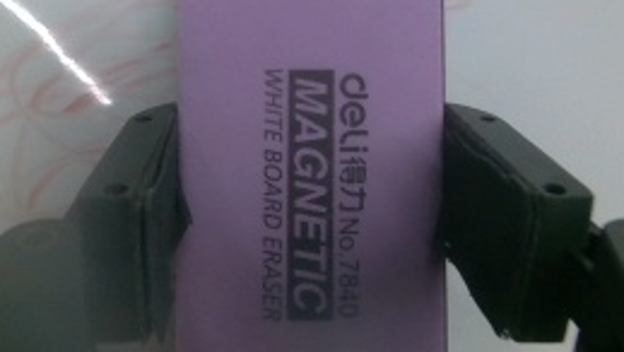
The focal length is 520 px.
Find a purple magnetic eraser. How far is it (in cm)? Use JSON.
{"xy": [309, 25], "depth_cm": 8.5}
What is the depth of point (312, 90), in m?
0.085
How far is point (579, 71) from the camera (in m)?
0.127
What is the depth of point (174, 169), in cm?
8.5
